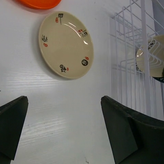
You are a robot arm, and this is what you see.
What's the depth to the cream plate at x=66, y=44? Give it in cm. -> 30.7 centimeters, roughly.
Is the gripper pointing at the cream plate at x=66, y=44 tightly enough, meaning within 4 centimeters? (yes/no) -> no
